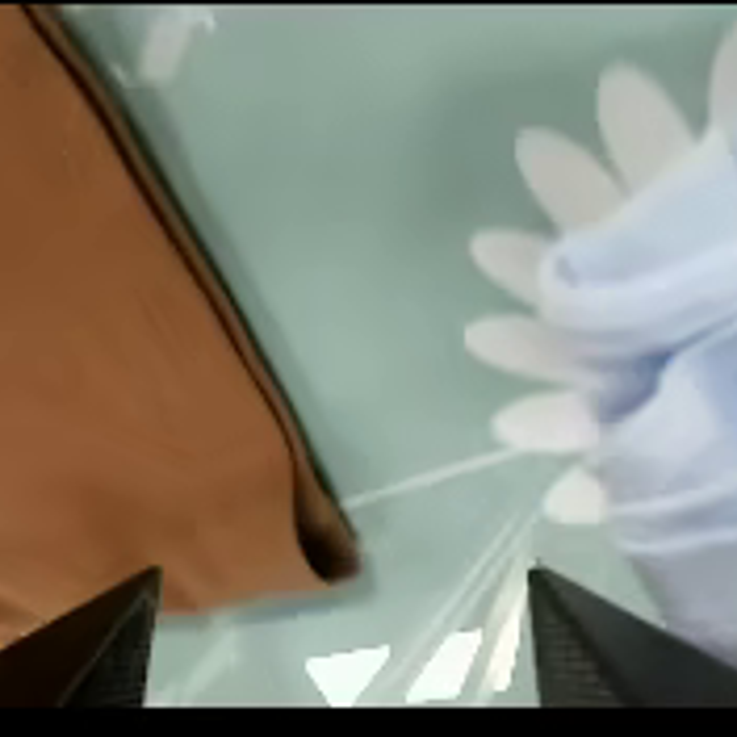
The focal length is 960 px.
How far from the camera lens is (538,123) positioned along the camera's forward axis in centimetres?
18.7

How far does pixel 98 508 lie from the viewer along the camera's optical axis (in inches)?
12.05

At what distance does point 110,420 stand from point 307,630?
0.288 ft

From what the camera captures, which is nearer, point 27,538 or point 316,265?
point 316,265

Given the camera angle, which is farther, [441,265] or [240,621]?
[240,621]

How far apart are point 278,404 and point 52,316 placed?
76mm

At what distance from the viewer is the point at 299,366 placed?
0.801ft

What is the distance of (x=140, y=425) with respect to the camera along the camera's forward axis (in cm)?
27.8

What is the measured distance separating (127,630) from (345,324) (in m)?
0.093

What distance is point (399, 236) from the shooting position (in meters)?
0.213

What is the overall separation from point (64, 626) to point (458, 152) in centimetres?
11.8

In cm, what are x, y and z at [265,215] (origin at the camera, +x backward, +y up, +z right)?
(-22.9, 3.6, -2.4)

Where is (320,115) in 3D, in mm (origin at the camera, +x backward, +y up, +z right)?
(-210, 55, -10)

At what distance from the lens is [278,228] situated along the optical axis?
8.99 inches

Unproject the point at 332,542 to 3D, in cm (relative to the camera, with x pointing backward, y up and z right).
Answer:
(-26.3, -4.8, -1.0)

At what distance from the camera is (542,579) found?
18.9cm

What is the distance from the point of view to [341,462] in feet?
0.828

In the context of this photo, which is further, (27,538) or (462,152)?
(27,538)

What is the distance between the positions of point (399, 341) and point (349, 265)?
0.021 m

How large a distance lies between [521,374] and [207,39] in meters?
0.103

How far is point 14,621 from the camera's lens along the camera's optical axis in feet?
1.165
